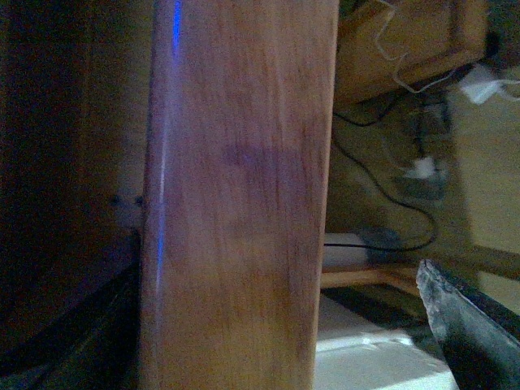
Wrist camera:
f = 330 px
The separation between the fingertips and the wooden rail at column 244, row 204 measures 3.7 cm.
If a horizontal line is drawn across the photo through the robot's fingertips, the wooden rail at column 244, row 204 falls above it.
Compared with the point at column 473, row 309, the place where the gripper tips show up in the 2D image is higher.
